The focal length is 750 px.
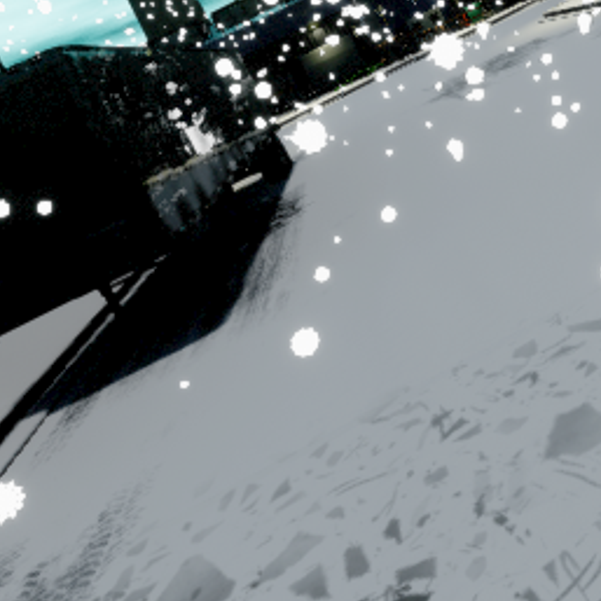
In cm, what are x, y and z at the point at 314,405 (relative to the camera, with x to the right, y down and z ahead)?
(17, 82, 658)

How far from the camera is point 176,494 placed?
6570 mm

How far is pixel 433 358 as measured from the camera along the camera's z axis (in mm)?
6140

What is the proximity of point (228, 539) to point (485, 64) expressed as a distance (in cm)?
2282

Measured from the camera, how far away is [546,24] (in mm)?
27959

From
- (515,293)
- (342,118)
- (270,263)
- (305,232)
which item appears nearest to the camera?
(515,293)

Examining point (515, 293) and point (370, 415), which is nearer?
point (370, 415)

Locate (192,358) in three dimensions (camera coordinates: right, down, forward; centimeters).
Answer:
(-119, 61, 979)

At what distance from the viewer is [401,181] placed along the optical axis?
13.3 metres

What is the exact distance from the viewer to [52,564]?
6.68 m

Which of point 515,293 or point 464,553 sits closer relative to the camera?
point 464,553

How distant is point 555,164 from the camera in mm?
9228

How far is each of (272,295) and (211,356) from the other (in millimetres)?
1477

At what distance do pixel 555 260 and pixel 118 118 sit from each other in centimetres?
634

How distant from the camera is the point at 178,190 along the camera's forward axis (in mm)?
11410

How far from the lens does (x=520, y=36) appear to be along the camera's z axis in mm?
28554

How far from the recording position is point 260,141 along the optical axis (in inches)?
791

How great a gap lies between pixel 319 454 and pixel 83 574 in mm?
1837

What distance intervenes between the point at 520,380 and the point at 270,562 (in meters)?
1.89

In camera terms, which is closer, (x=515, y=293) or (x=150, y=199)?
(x=515, y=293)

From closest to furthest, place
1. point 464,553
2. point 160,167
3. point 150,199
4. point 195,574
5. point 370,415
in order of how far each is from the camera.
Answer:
point 464,553
point 195,574
point 370,415
point 150,199
point 160,167

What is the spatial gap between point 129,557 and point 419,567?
263 cm

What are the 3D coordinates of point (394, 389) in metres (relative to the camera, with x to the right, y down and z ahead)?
(0.77, 0.66, 6.05)
